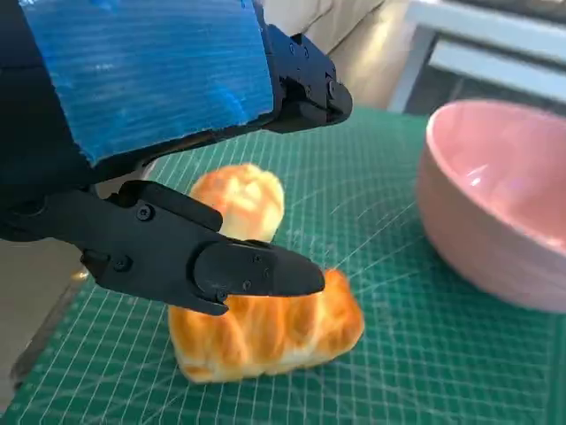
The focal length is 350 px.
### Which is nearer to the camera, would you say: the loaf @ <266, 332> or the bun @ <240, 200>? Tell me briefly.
The loaf, by the look of it.

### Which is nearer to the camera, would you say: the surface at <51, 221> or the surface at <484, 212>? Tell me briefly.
The surface at <51, 221>, by the look of it.

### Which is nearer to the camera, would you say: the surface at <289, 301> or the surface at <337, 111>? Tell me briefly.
The surface at <337, 111>, by the look of it.

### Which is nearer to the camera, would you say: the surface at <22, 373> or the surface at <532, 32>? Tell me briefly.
The surface at <22, 373>, by the look of it.

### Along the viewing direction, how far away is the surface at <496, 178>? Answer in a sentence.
It's 318 mm away.

